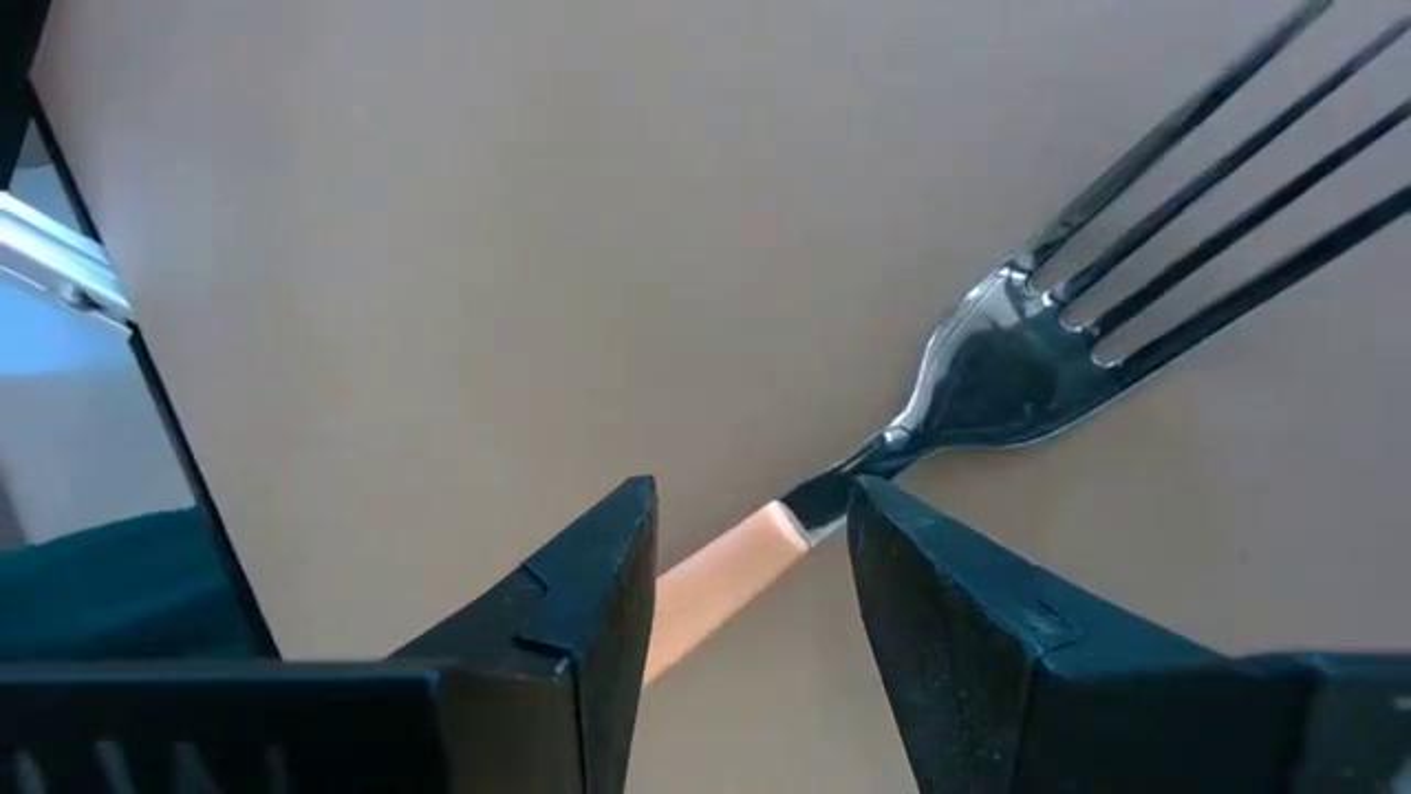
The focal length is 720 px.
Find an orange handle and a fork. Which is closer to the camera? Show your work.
Orange handle: pixel (708, 587), depth ~ 13.3 cm
Fork: pixel (1017, 382), depth ~ 11.0 cm
Depths: 11.0 < 13.3
Closer: fork
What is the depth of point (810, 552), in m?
0.14
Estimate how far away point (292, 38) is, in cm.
19.2
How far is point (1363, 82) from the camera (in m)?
0.09
